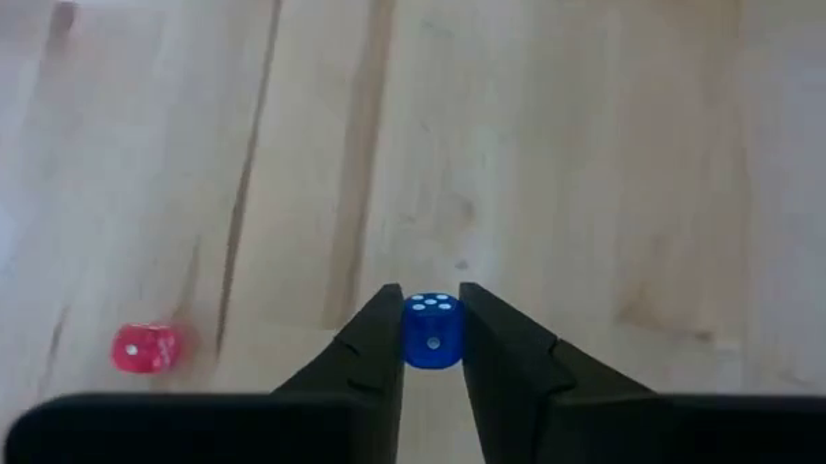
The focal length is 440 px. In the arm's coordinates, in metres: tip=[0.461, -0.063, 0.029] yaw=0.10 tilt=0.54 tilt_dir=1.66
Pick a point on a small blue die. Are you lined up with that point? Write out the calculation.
Small blue die: at (430, 330)
Where the gripper would land: (433, 299)
Gap right in the picture ~ -0.002 m
Gap up in the picture ~ -0.008 m
Picture right, in the arm's axes = (cos(yaw), sin(yaw)) = (cos(0.10), sin(0.10)) = (0.995, 0.100)
Picture up, in the arm's axes = (-sin(yaw), cos(yaw)) = (-0.100, 0.995)
Move = gap right * picture right + gap up * picture up = -0.002 * (0.995, 0.100) + (-0.008) * (-0.100, 0.995) = (-0.001, -0.008) m
Goal = tip + move = (0.461, -0.063) + (-0.001, -0.008) = (0.460, -0.071) m
Length of the move = sqrt((-0.001)**2 + (-0.008)**2) = 0.008 m
Lined up (within 0.02 m)? 0.008 < 0.02, so yes
